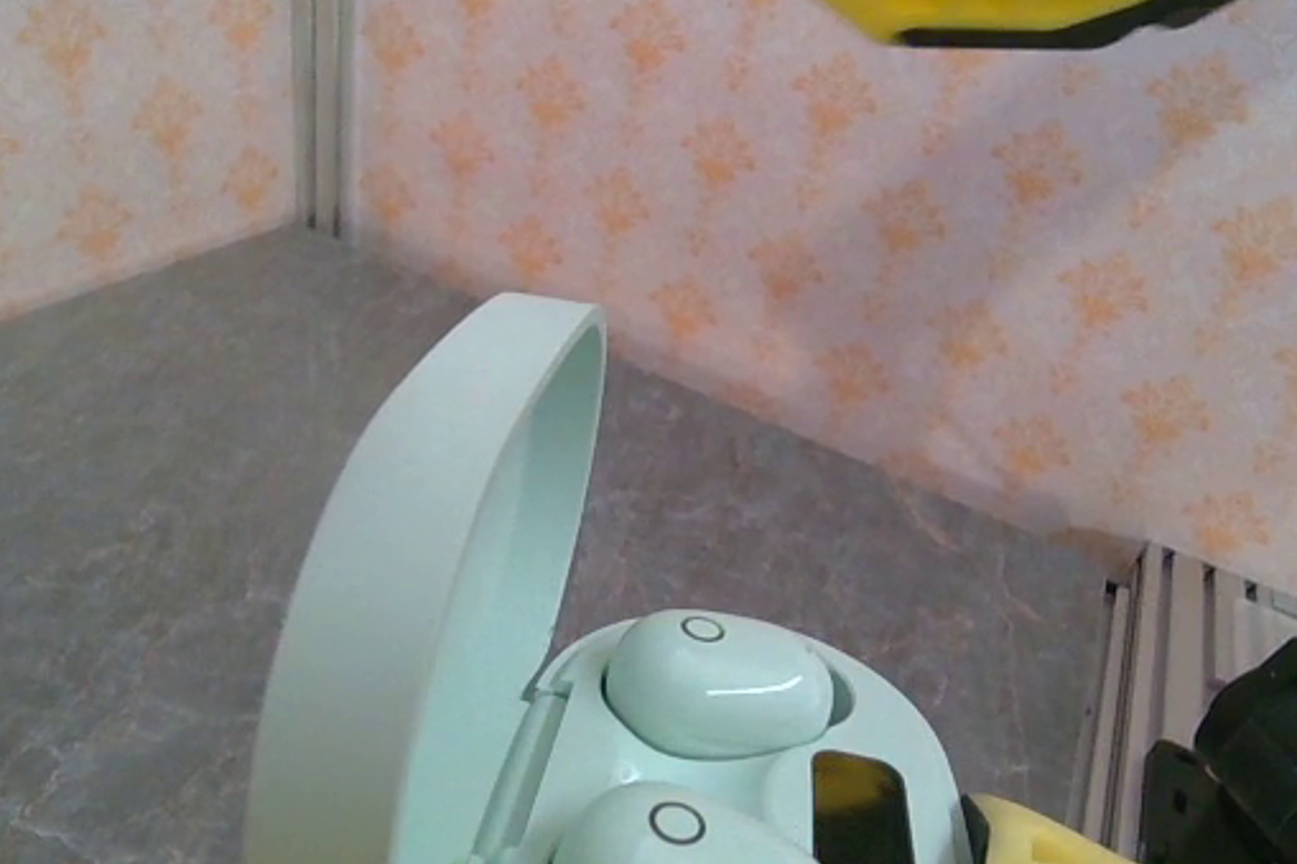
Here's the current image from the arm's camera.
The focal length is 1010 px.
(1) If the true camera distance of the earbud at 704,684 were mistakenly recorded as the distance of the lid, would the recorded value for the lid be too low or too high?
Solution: too high
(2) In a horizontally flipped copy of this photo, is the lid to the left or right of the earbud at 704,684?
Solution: right
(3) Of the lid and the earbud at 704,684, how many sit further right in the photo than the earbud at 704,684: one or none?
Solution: none
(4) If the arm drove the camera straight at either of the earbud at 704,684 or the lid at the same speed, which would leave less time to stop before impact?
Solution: the lid
